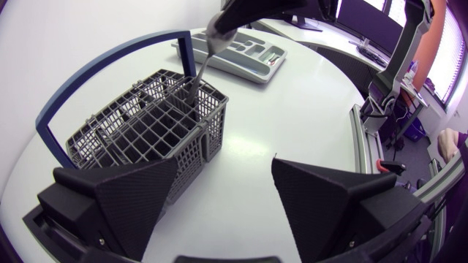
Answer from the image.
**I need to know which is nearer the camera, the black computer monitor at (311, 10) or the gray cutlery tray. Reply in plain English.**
The gray cutlery tray, by the look of it.

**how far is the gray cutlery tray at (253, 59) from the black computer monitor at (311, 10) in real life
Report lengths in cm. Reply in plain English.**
It's about 107.6 cm.

